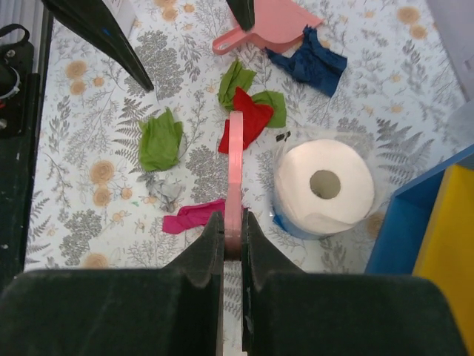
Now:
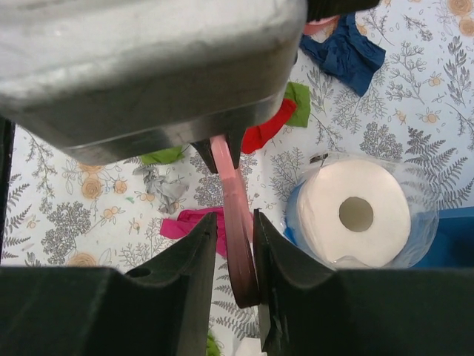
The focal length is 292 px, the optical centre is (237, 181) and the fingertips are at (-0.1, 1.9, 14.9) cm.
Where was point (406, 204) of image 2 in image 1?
[368, 172]
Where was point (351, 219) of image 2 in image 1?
[321, 188]
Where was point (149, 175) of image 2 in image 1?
[150, 180]
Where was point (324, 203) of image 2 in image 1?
[295, 178]
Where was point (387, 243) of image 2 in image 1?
[355, 206]
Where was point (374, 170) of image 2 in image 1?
[337, 146]
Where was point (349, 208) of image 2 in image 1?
[319, 180]
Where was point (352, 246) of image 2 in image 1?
[324, 211]
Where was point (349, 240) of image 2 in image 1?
[321, 206]
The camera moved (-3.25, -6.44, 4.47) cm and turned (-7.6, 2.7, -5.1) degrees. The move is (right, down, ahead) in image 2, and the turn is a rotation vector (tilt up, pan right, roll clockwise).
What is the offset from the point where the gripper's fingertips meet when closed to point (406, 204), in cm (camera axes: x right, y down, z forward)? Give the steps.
Same point in image 1: (368, 172)
Lens distortion: small
With the camera's turn undone = (368, 172) rotated by (7.6, -2.7, 5.1) degrees = (355, 145)
Shift in y = 145 - 204 = -59 px
Pixels from centre = 145 - 181 = -36 px
Depth = (focal length × move down - pixels from centre × move ahead) / shift = (292 × (-6.44) - (-36) × 4.47) / (-59) = (-1880.48 - (-160.92)) / (-59) = -1719.56 / (-59) = 29.1 cm
Right of the camera ≈ 17.0 cm
Down from the camera ≈ 2.3 cm
Offset = (right, down, depth) - fingertips = (17.0, 2.3, 29.1) - (-0.1, 1.9, 14.9) = (17.1, 0.4, 14.2) cm
Between the fingers? no
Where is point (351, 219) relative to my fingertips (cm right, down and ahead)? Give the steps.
Same point in image 1: (321, 188)
Lens distortion: small
With the camera's turn undone = (321, 188) rotated by (7.6, -2.7, 5.1) degrees = (307, 156)
Shift in y = 156 - 219 = -63 px
Pixels from centre = 156 - 181 = -25 px
Depth = (focal length × move down - pixels from centre × move ahead) / shift = (292 × (-6.44) - (-25) × 4.47) / (-63) = (-1880.48 - (-111.75)) / (-63) = -1768.73 / (-63) = 28.1 cm
Right of the camera = (x - centre x) × depth / focal length = (351 - 237) × 28.1 / 292 = 11.0 cm
Down from the camera = (y - centre y) × depth / focal length = (219 - 181) × 28.1 / 292 = 3.7 cm
Offset = (right, down, depth) - fingertips = (11.0, 3.7, 28.1) - (-0.1, 1.9, 14.9) = (11.1, 1.8, 13.2) cm
Between the fingers? no
